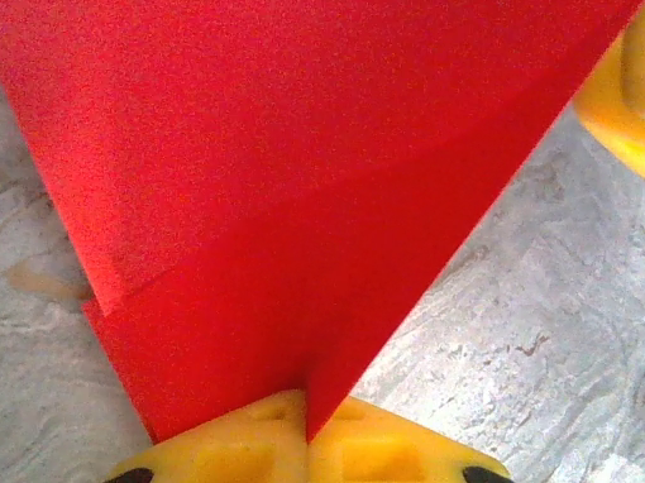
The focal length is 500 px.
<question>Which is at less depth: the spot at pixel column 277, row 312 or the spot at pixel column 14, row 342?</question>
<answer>the spot at pixel column 14, row 342</answer>
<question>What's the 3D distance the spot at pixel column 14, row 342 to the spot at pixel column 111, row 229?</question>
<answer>2.0 centimeters</answer>
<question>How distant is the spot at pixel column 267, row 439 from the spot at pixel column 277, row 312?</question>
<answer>2.1 centimeters</answer>
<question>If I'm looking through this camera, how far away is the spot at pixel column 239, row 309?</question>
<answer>8.2 centimeters</answer>
